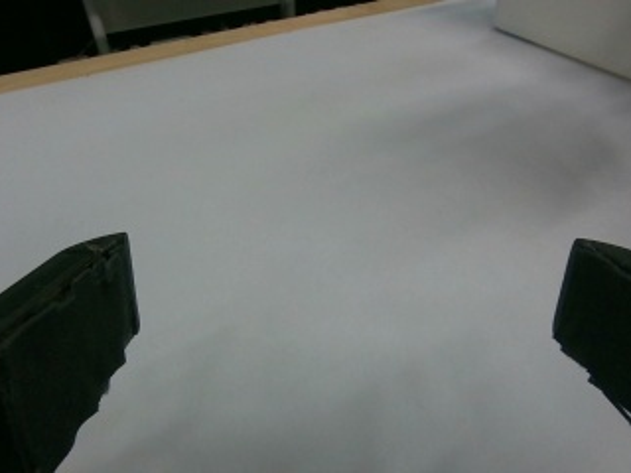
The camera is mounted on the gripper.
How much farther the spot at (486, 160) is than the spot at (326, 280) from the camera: 7.6 cm.
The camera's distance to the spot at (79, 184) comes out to 24.4 cm.
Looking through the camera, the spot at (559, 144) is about 28.9 cm away.
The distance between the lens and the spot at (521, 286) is 19.8 cm.
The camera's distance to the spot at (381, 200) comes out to 24.0 cm.
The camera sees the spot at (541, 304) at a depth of 19.1 cm.
